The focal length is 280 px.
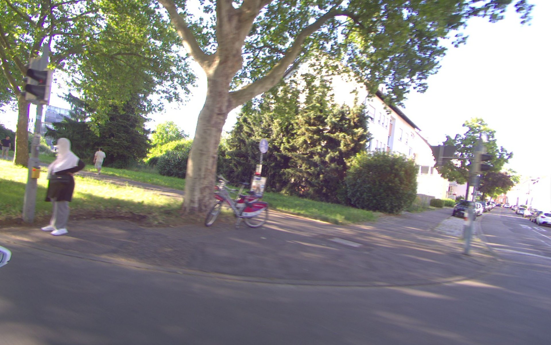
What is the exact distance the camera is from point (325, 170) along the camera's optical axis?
2012 cm

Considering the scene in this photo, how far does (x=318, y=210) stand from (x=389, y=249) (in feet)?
20.5

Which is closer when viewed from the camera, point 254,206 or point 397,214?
point 254,206

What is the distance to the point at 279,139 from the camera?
24550mm

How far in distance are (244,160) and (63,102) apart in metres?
27.2

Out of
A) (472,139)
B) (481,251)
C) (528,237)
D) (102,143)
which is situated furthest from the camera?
(102,143)

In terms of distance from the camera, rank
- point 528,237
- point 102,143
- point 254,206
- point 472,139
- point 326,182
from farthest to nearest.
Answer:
point 102,143, point 472,139, point 326,182, point 528,237, point 254,206

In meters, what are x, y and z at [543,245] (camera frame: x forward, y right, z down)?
(12.87, 12.13, 2.87)

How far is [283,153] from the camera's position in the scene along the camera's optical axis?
2349 cm

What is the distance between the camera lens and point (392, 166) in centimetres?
1744

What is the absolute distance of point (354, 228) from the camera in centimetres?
1033

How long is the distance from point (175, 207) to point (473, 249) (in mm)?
9440

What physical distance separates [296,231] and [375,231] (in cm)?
360

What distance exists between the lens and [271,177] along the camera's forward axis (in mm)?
23993

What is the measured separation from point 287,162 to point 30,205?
2013 centimetres

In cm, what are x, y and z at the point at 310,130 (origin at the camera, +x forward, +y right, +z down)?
(2174, 261, -364)

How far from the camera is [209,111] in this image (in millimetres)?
7147

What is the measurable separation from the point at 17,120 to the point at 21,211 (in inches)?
500

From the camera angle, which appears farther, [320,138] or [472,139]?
[472,139]

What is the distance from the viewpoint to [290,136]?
24.3 metres

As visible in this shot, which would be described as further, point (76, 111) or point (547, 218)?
point (76, 111)

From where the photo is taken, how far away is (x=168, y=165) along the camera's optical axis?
30133 mm

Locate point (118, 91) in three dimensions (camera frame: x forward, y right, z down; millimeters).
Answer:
(19548, -10939, -5877)
